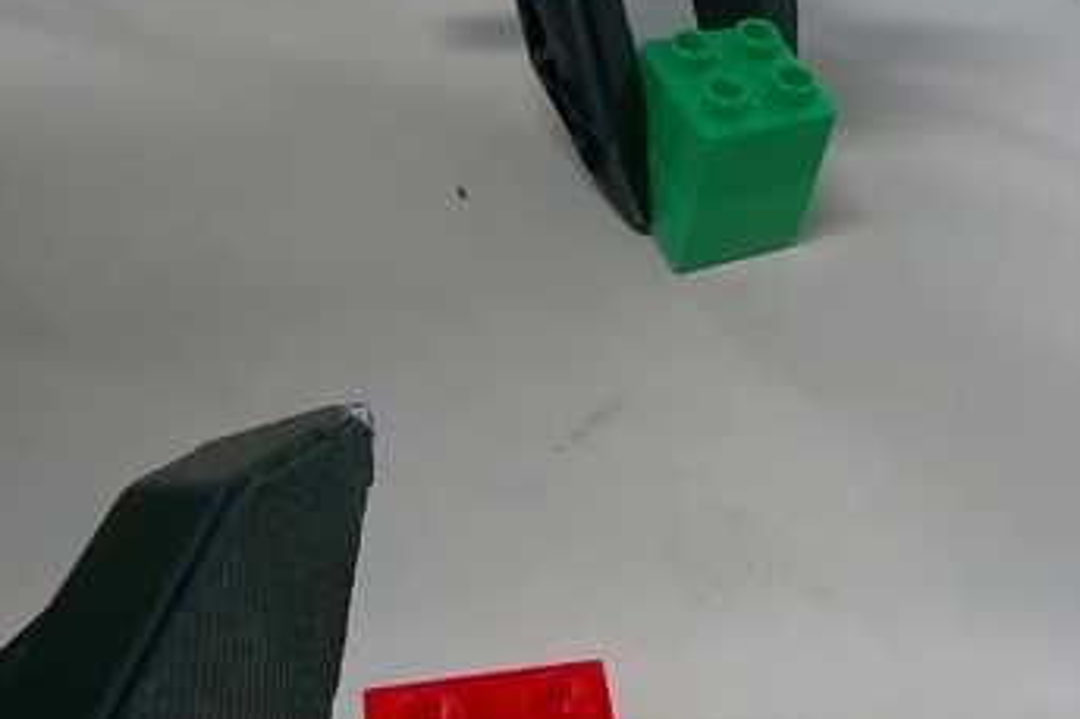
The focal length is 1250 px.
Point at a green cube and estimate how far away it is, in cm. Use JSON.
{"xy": [742, 120], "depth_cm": 23.6}
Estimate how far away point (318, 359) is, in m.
0.223
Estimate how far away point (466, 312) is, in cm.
23.6
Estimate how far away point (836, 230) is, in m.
0.273
